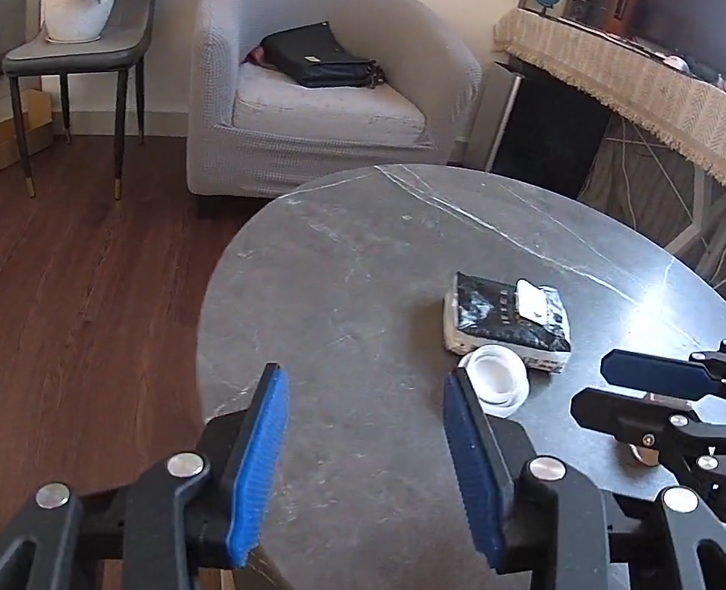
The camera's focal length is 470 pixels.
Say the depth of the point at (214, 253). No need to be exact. That's 44 inches.
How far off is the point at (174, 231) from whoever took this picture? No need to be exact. Estimated at 45 inches.
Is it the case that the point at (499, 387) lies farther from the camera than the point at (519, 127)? Nope
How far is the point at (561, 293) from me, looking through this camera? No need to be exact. Looks like 13 inches.
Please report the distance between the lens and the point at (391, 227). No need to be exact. Depth: 14 inches.
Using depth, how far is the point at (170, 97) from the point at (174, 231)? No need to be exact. roughly 26 inches
